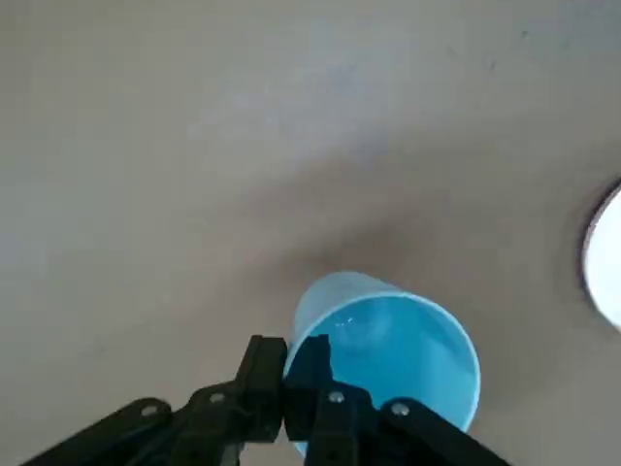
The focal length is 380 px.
How far is point (364, 21) from where the picture was taken?
It's roughly 12.2 inches from the lens.

Tell me: point (21, 185) or point (591, 435), which is nearer the camera?
It looks like point (21, 185) is nearer.

In this image, is point (144, 356) over 20 inches away from the camera? (yes/no)
no

